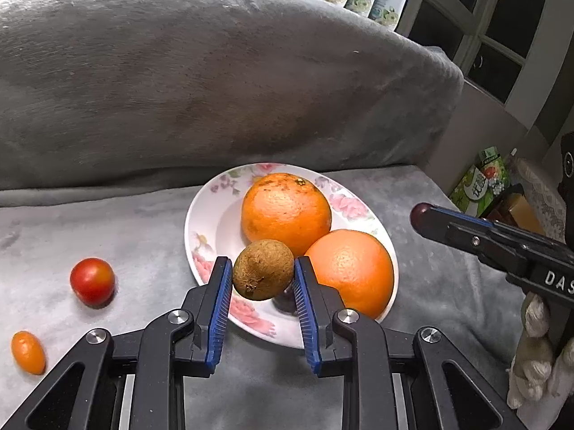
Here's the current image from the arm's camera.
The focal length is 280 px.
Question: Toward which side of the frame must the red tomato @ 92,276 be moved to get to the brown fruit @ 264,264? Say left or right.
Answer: right

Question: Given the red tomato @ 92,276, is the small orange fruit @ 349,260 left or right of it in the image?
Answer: right

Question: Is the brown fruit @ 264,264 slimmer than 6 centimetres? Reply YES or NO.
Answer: YES

